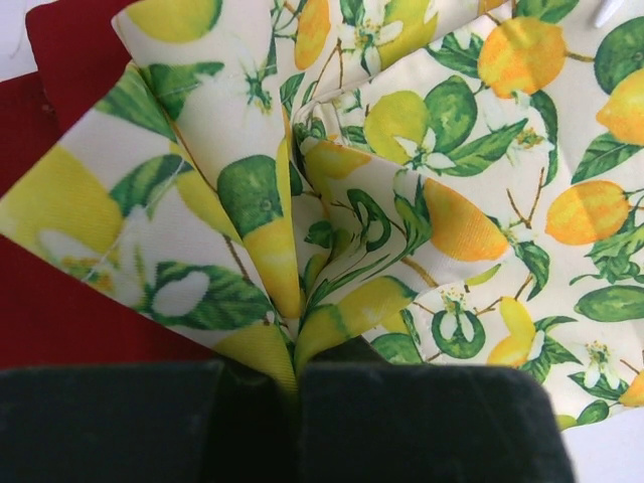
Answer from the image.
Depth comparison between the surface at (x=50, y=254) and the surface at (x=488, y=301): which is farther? the surface at (x=488, y=301)
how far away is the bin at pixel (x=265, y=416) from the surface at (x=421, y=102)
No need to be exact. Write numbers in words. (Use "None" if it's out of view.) None
